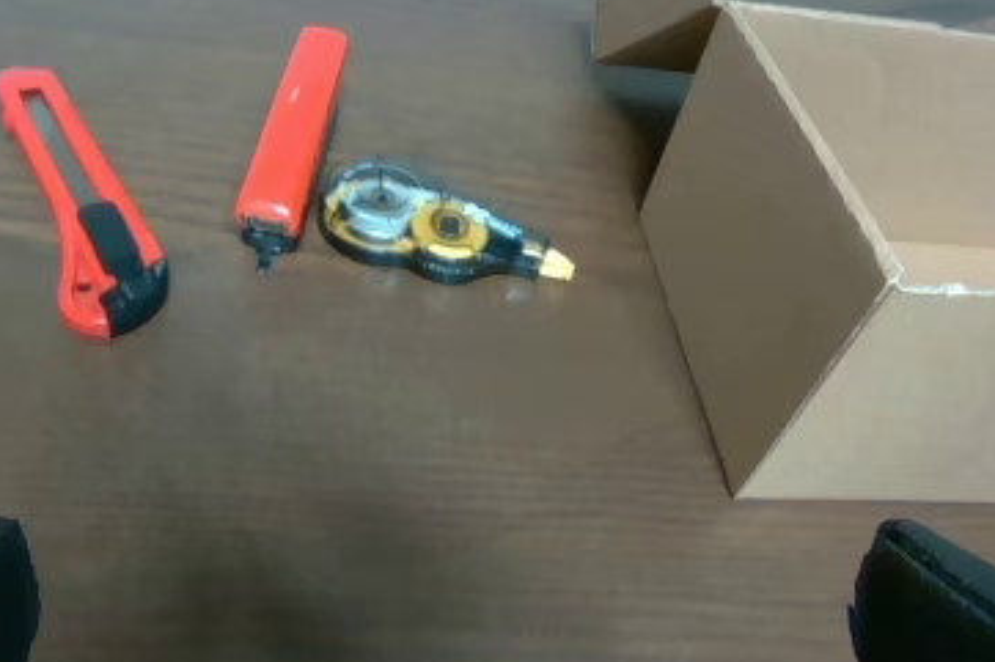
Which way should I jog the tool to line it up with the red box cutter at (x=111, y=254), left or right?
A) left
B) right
A
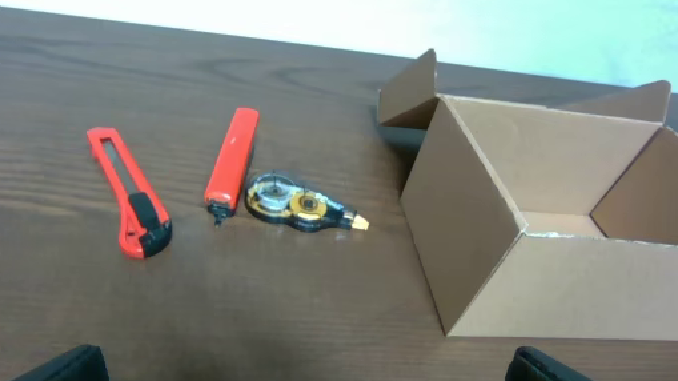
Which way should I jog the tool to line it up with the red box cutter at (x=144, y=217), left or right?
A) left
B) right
A
